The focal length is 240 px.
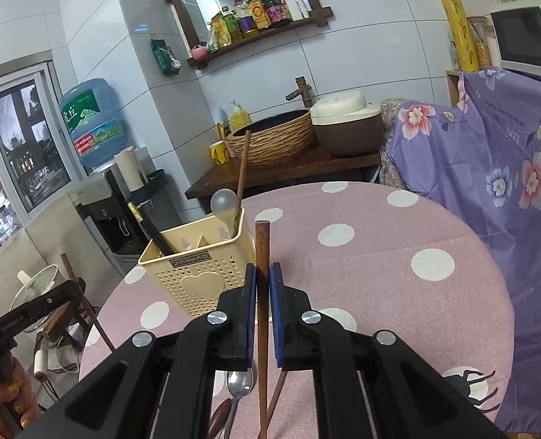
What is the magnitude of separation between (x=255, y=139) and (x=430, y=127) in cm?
59.1

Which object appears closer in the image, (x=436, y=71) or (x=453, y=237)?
(x=453, y=237)

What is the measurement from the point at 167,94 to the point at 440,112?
3.593ft

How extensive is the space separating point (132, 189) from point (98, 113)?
0.379 m

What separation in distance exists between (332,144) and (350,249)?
0.444m

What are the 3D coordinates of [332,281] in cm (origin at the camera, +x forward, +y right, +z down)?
(35.7, 9.5, 9.6)

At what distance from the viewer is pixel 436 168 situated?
1.975 ft

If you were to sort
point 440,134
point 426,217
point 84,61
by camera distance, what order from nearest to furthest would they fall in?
point 426,217 < point 440,134 < point 84,61

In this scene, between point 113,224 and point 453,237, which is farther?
point 113,224

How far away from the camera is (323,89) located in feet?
3.403

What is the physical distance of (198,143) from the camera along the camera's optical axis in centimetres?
112.2

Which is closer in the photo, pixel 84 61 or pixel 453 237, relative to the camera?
pixel 453 237

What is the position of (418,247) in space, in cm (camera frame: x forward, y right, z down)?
(34.2, 24.1, 4.8)

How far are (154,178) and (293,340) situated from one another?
3.307 feet

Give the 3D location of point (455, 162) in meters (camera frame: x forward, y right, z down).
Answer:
(0.564, 0.564, -0.164)

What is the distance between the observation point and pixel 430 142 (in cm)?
59.0

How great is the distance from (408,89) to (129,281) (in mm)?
1346

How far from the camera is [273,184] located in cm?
99.6

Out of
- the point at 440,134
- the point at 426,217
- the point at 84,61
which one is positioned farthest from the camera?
the point at 84,61

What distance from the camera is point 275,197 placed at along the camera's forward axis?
2.173 ft

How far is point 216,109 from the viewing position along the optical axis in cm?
122.3

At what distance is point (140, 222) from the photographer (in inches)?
12.07

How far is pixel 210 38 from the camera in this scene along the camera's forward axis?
915 millimetres
